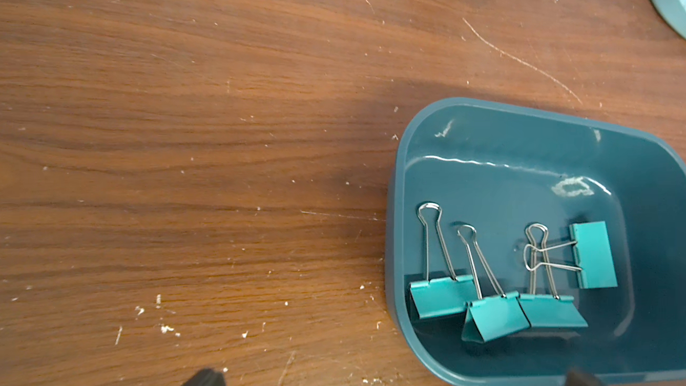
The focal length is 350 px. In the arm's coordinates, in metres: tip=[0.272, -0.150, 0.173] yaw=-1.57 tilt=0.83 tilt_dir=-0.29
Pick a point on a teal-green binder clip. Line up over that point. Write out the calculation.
Teal-green binder clip: pixel (552, 311)
Where the gripper would land: (318, 326)
Error right in the picture ~ 0.176 m
Error up in the picture ~ 0.007 m
Picture right, in the arm's axes = (cos(yaw), sin(yaw)) = (cos(-1.57), sin(-1.57)) = (0.001, -1.000)
Picture up, in the arm's axes = (-sin(yaw), cos(yaw)) = (1.000, 0.001)
Move = error right * picture right + error up * picture up = 0.176 * (0.001, -1.000) + 0.007 * (1.000, 0.001) = (0.007, -0.176) m
Goal = tip + move = (0.272, -0.150) + (0.007, -0.176) = (0.279, -0.326) m
Length of the move = sqrt(0.007**2 + (-0.176)**2) = 0.176 m
Lined up before the move (within 0.02 m)? 0.176 >= 0.02, so no
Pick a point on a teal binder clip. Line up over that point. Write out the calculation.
Teal binder clip: pixel (439, 295)
Where the gripper would land: (318, 326)
Error right in the picture ~ 0.083 m
Error up in the picture ~ 0.018 m
Picture right, in the arm's axes = (cos(yaw), sin(yaw)) = (cos(-1.57), sin(-1.57)) = (0.001, -1.000)
Picture up, in the arm's axes = (-sin(yaw), cos(yaw)) = (1.000, 0.001)
Move = error right * picture right + error up * picture up = 0.083 * (0.001, -1.000) + 0.018 * (1.000, 0.001) = (0.018, -0.083) m
Goal = tip + move = (0.272, -0.150) + (0.018, -0.083) = (0.290, -0.233) m
Length of the move = sqrt(0.018**2 + (-0.083)**2) = 0.085 m
Lined up before the move (within 0.02 m)? 0.085 >= 0.02, so no
